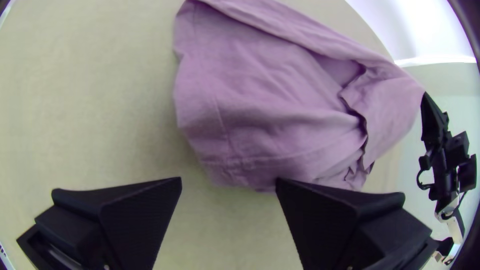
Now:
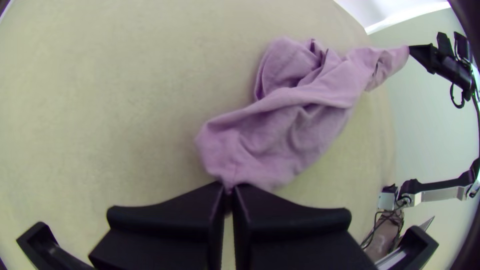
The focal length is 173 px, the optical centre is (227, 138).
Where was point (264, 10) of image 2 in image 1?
hidden
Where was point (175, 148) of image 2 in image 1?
[207, 188]
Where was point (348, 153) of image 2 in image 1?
hidden
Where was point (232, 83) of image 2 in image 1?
hidden
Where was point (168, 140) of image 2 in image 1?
[202, 180]
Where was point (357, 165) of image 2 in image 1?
hidden
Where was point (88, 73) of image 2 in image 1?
[120, 93]
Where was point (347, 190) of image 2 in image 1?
hidden
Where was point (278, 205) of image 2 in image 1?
on the gripper
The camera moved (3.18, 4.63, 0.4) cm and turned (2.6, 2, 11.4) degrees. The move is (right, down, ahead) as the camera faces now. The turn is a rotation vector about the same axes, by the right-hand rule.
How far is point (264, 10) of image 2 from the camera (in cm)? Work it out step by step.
Same point in image 1: hidden, so can't triangulate
Estimated depth ≈ 20.2 cm
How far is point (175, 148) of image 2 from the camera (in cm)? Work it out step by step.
Same point in image 1: (207, 188)
Lens distortion: small
Without the rotation = (207, 188) rotated by (-2.6, -2, -11.4) degrees = (212, 200)
Parallax in y = 200 − 148 = 52 px
Pixels from centre = 200 − 138 = 62 px
Depth = (focal length × move down − pixels from centre × move ahead) ÷ parallax = (173 × 4.63 − 62 × 0.4) ÷ 52 = (800.99 − 24.8) ÷ 52 = 776.19 ÷ 52 = 14.9 cm
